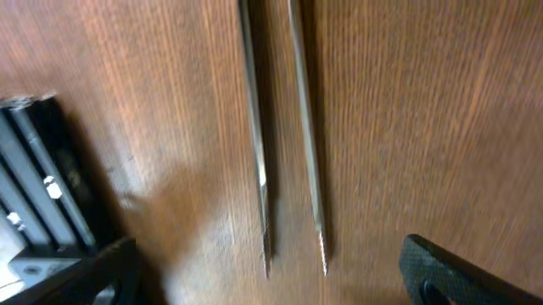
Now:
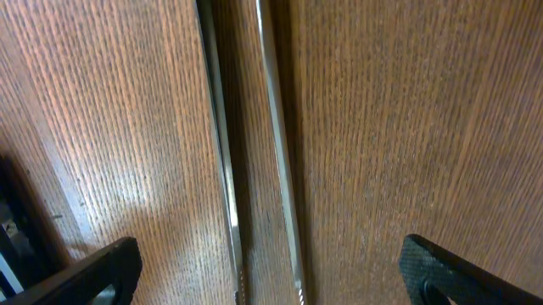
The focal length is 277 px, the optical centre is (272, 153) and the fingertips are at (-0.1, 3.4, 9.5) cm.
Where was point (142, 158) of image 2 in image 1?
[182, 116]
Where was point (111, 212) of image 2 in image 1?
[155, 165]
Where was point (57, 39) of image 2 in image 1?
[112, 9]
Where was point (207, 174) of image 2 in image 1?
[238, 129]
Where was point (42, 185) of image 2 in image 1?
[97, 142]
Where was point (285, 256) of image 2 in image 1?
[307, 204]
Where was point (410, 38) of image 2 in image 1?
out of view
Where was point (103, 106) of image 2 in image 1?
[150, 68]
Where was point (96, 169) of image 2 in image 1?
[142, 127]
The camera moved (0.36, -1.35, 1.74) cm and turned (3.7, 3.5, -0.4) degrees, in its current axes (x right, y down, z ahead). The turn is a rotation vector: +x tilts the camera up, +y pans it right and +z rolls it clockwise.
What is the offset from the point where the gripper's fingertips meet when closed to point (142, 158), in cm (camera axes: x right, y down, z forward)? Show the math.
In image 1: (182, 116)
Lens distortion: small
Corrected for the turn = (182, 116) rotated by (-3.7, -3.5, 0.4) degrees = (164, 133)
Shift in y = 133 − 158 = -25 px
Pixels from centre = 133 − 153 = -20 px
Depth = (focal length × move down − pixels from centre × move ahead) / shift = (277 × (-1.35) − (-20) × 1.74) / (-25) = (-373.95 − (-34.8)) / (-25) = -339.15 / (-25) = 13.6 cm
Right of the camera = (x − centre x) × depth / focal length = (142 − 272) × 13.6 / 277 = -6.4 cm
Down from the camera = (y − centre y) × depth / focal length = (158 − 153) × 13.6 / 277 = 0.2 cm
From the fingertips = (right, down, depth) − fingertips = (-6.4, 0.2, 13.6) − (-0.1, 3.4, 9.5) = (-6.3, -3.2, 4.1) cm
Between the fingers? no
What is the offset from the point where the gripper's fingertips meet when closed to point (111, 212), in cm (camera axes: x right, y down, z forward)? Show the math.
In image 1: (155, 165)
Lens distortion: small
Corrected for the turn = (155, 165) rotated by (-3.7, -3.5, 0.4) degrees = (134, 183)
Shift in y = 183 − 212 = -29 px
Pixels from centre = 183 − 153 = 30 px
Depth = (focal length × move down − pixels from centre × move ahead) / shift = (277 × (-1.35) − 30 × 1.74) / (-29) = (-373.95 − 52.2) / (-29) = -426.15 / (-29) = 14.7 cm
Right of the camera ≈ -8.7 cm
Down from the camera ≈ 3.2 cm
From the fingertips = (right, down, depth) − fingertips = (-8.7, 3.2, 14.7) − (-0.1, 3.4, 9.5) = (-8.6, -0.2, 5.2) cm
Between the fingers? no
